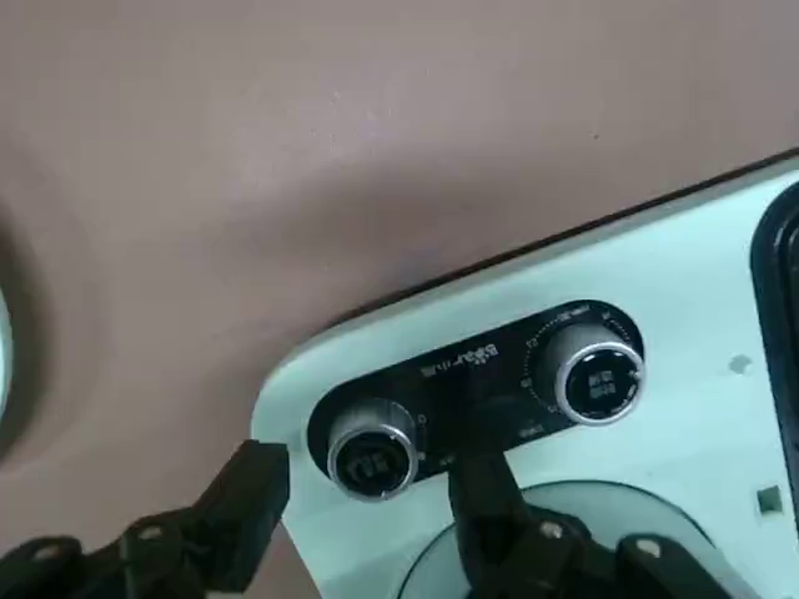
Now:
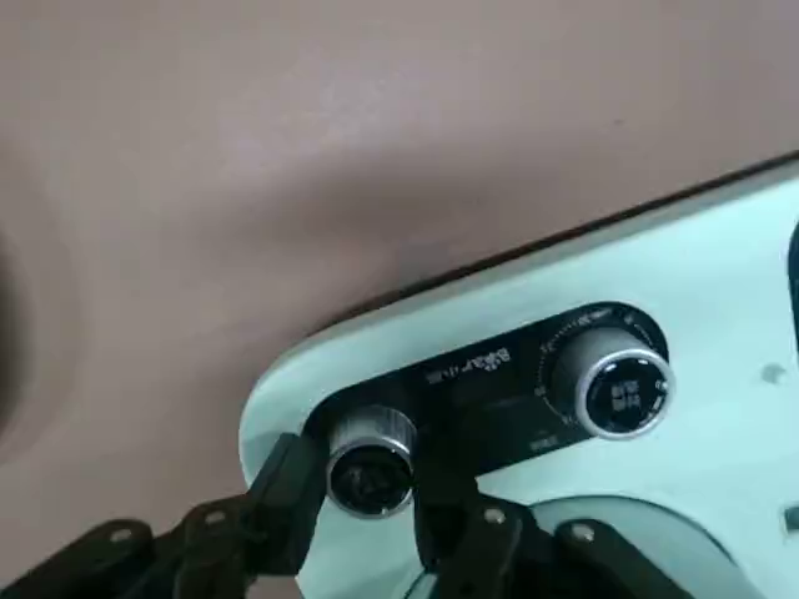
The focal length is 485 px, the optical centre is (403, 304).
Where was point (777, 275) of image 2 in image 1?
[741, 269]
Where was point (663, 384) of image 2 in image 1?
[636, 374]
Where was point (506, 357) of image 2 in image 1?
[494, 352]
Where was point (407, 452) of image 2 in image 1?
[405, 438]
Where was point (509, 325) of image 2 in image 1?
[497, 322]
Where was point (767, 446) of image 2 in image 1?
[738, 432]
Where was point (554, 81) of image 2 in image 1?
[539, 97]
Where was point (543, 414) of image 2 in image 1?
[530, 404]
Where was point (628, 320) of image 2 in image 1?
[605, 316]
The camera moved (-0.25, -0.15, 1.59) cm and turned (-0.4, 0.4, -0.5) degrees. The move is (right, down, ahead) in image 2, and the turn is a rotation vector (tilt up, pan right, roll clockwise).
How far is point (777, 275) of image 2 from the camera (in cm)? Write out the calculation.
Same point in image 1: (741, 269)
Lens distortion: small
Without the rotation = (741, 269) rotated by (0.4, -0.4, 0.5) degrees = (736, 269)
Shift in x = 736 - 777 = -41 px
Pixels from centre = 736 - 403 = 333 px
Depth = (focal length * move right - pixels from centre * move ahead) / shift = (485 * (-0.25) - 333 * 1.59) / (-41) = (-121.25 - 529.47) / (-41) = -650.72 / (-41) = 15.9 cm
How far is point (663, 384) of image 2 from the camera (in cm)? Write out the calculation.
Same point in image 1: (636, 374)
Lens distortion: small
Without the rotation = (636, 374) rotated by (0.4, -0.4, 0.5) degrees = (631, 372)
Shift in x = 631 - 663 = -32 px
Pixels from centre = 631 - 403 = 228 px
Depth = (focal length * move right - pixels from centre * move ahead) / shift = (485 * (-0.25) - 228 * 1.59) / (-32) = (-121.25 - 362.52) / (-32) = -483.77 / (-32) = 15.1 cm
